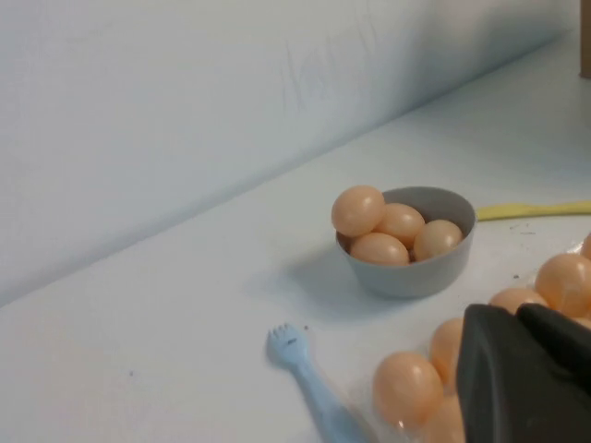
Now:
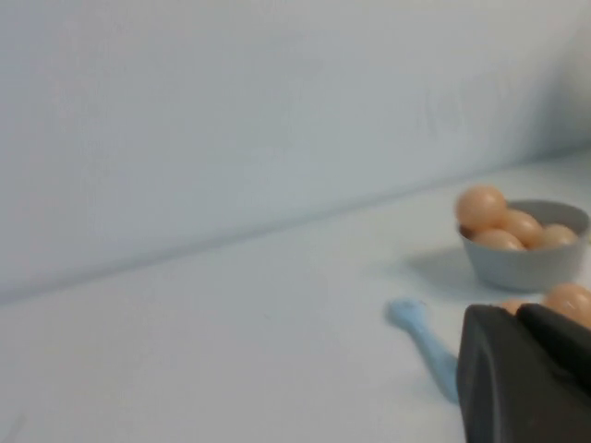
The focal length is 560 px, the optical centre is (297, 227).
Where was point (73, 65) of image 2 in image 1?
out of view
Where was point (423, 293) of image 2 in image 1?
[307, 315]
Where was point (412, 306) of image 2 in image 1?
[295, 339]
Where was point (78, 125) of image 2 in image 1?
out of view
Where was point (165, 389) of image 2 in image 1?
out of view
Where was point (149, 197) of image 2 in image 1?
out of view
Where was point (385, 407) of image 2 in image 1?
out of view
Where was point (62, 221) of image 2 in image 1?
out of view
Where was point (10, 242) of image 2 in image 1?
out of view
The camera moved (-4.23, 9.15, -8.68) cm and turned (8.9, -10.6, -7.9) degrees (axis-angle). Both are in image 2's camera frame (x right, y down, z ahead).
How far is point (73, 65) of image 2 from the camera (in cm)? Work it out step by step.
Match in image 1: out of view, so can't triangulate
Estimated depth: about 60.7 cm
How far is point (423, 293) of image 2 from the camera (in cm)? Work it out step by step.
Match in image 1: (307, 315)
Lens distortion: small
Corrected for the turn = (307, 315) rotated by (-8.9, 10.6, 7.9) degrees = (395, 418)
Disparity in y = 418 - 293 = 125 px
Pixels from centre = 418 - 227 = 191 px
Depth = (focal length * move down - pixels from centre * move ahead) / disparity = (560 * 9.15 - 191 * (-8.68)) / 125 = (5124 - (-1657.88)) / 125 = 6781.88 / 125 = 54.3 cm
